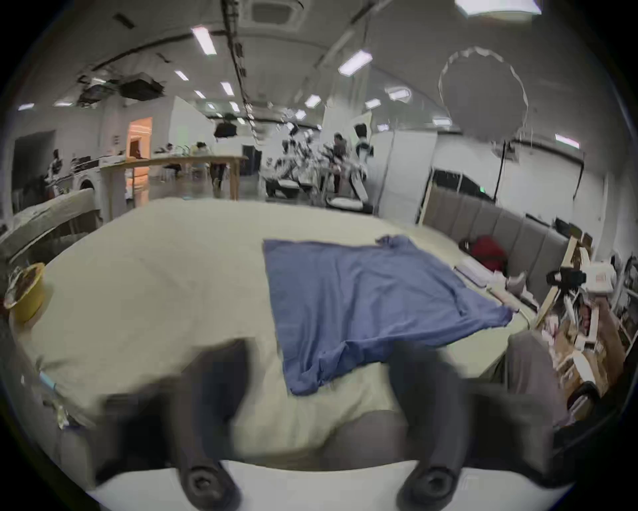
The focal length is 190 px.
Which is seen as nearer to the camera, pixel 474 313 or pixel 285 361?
pixel 285 361

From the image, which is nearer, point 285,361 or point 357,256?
point 285,361

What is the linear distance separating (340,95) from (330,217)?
241.34 inches

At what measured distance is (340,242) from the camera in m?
0.684

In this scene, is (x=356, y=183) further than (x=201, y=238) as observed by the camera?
Yes

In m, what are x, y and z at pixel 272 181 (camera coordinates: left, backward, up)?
(0.954, -3.575, 1.509)

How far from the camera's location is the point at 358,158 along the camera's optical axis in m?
2.415

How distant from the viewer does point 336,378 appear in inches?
8.65

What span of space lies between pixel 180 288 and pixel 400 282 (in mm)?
525

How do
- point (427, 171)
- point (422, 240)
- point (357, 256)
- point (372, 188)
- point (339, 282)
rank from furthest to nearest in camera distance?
point (372, 188) → point (427, 171) → point (422, 240) → point (357, 256) → point (339, 282)

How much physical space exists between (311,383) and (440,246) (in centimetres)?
103.6

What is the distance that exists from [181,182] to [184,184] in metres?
0.502

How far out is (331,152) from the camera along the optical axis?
2.281 meters

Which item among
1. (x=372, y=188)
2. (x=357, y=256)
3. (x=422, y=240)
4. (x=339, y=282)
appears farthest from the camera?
(x=372, y=188)

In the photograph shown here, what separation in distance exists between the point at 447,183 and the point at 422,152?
1692mm

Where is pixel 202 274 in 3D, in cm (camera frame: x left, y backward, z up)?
(25.8, -36.5, -4.0)

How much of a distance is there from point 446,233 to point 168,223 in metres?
1.620

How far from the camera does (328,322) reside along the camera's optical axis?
31.1 cm

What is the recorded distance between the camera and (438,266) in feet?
1.939

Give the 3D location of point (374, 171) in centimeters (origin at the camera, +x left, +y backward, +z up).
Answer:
(-117.4, -367.2, 179.9)

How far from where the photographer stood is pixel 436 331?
0.305 m

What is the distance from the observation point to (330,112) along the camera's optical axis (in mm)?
4905

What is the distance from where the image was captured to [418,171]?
103.67 inches
